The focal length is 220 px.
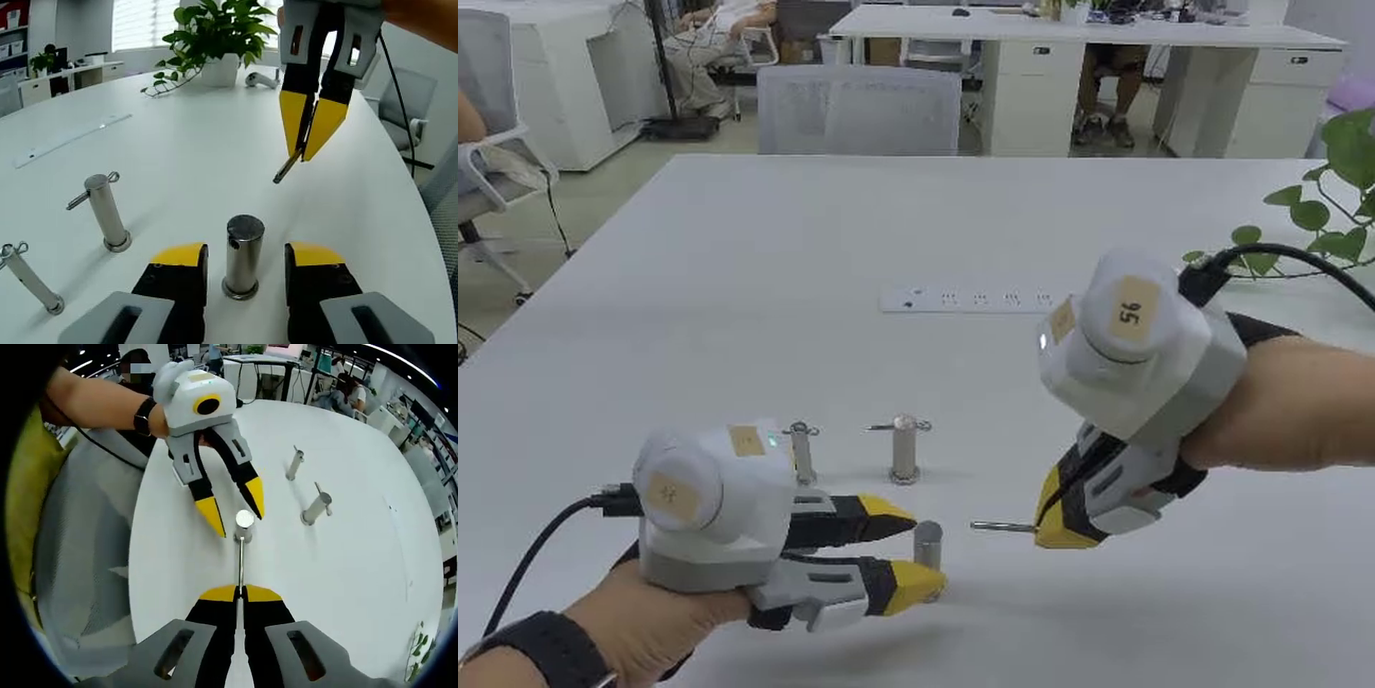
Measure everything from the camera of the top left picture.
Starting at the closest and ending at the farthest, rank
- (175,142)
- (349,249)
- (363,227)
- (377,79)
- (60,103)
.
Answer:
(349,249)
(363,227)
(175,142)
(60,103)
(377,79)

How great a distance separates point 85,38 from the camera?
347.8cm

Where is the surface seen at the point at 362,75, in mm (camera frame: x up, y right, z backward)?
(63, 89, -120)

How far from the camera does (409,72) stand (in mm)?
1191

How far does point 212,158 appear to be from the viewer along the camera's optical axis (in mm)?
310

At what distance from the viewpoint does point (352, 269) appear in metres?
0.15

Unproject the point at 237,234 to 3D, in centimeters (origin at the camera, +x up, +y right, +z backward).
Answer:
(-3.2, 0.4, -11.0)

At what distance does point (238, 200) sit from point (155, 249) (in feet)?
0.33

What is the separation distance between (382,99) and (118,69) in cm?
316.6

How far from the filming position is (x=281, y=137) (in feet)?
1.26

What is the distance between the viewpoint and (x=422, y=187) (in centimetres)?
23.8

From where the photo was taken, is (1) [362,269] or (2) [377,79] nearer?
(1) [362,269]

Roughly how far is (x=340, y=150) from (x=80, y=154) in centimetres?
43.2

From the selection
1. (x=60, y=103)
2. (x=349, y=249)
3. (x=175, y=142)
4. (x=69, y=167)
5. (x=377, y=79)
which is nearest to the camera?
(x=349, y=249)

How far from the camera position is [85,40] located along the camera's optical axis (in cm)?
348.8

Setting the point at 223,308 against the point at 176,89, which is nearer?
the point at 223,308

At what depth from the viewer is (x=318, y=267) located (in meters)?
0.08

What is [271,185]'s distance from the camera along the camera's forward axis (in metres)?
0.26

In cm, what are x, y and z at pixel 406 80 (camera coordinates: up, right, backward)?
(66.4, 137.9, -122.5)

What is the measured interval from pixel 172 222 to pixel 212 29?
63.7cm

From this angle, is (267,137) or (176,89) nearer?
(267,137)

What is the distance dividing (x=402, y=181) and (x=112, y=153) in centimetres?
44.2

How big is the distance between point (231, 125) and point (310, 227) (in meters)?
0.28
